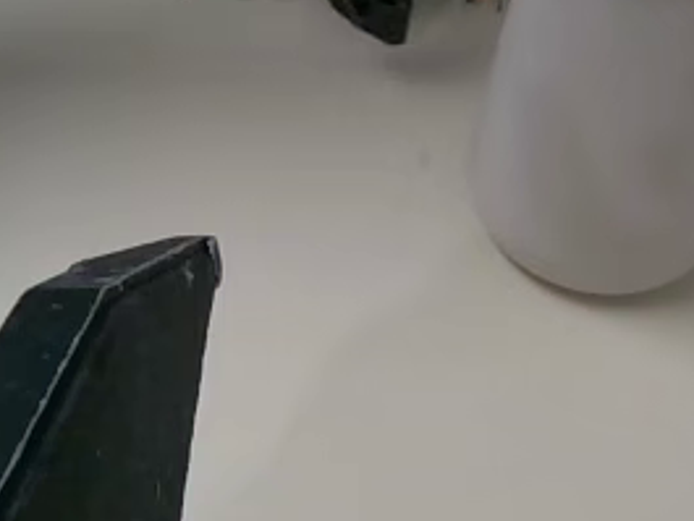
far object point column 404, row 318 vs point column 656, row 40 - point column 404, row 318
point column 45, row 291 z-depth - 7.9 cm
spatial distance point column 45, row 291 to point column 404, row 318 - 21.8 cm
foreground pick, point column 315, row 14 vs point column 572, row 268 - point column 572, row 268
point column 386, row 195 or point column 514, row 32 nearer camera - point column 514, row 32
